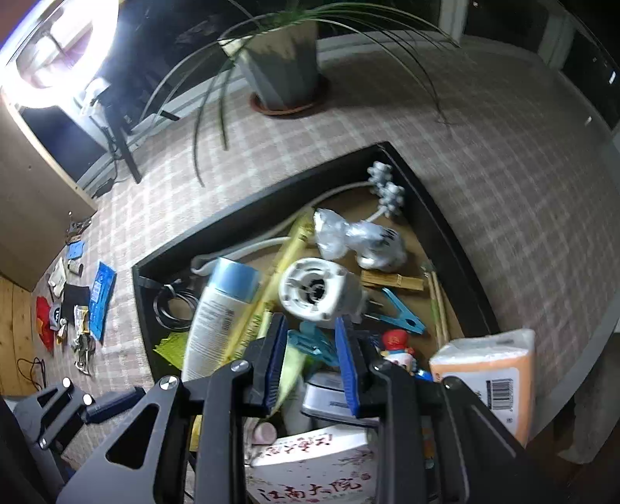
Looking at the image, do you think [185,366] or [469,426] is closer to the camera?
[469,426]

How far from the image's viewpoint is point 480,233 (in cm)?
22.8

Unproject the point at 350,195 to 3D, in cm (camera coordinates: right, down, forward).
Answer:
(4.5, -7.1, 25.4)

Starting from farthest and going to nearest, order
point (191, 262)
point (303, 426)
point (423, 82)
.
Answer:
point (423, 82)
point (191, 262)
point (303, 426)

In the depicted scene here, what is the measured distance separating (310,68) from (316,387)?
14.84 inches

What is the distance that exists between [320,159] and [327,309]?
0.647ft

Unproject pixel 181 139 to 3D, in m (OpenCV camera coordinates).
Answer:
(-0.237, -0.223, 0.355)

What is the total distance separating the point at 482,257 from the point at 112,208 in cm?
60.6

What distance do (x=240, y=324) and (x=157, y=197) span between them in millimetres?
277

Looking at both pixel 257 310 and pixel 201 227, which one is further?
pixel 201 227

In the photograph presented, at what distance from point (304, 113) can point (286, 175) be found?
126 millimetres

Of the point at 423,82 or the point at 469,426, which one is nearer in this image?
the point at 469,426

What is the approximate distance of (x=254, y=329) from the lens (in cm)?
18.9

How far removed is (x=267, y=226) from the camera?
0.846ft

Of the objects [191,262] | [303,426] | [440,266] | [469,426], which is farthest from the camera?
[191,262]

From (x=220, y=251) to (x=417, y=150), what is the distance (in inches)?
11.06

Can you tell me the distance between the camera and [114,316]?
10.77 inches

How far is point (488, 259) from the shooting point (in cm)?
21.9

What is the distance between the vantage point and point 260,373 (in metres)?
0.075

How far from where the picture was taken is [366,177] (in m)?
0.248

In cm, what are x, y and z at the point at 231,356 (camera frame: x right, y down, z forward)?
(-6.6, 8.1, 18.1)

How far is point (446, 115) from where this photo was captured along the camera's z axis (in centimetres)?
28.5

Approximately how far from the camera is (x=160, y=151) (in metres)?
0.360
